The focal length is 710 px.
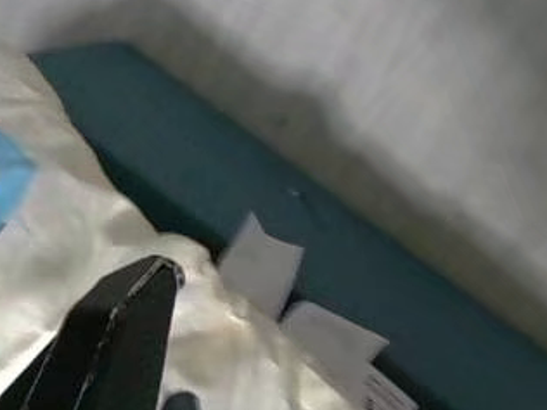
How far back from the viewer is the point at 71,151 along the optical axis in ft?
1.280

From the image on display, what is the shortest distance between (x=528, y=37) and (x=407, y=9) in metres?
0.109

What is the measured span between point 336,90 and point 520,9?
0.186 metres

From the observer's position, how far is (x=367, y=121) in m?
0.680

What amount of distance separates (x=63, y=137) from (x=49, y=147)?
15 mm

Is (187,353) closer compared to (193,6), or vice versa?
(187,353)

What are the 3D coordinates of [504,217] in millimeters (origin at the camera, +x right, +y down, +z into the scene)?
(224, 12, 671)

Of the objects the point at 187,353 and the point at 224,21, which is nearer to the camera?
the point at 187,353

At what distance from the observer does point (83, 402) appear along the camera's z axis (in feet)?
0.255

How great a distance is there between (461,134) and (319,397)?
1.228 feet

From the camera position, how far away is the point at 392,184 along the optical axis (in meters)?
0.700

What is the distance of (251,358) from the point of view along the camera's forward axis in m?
0.340

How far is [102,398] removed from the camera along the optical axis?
8.2 centimetres

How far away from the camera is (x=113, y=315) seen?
0.292 ft

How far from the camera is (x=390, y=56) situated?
0.640 metres

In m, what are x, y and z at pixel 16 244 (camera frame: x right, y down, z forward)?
(-0.116, 0.018, 0.332)

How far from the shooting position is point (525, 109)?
61.5 cm

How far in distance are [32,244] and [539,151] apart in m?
0.468

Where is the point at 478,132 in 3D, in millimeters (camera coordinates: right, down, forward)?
(189, -67, 637)

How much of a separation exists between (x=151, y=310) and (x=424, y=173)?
60.3 cm
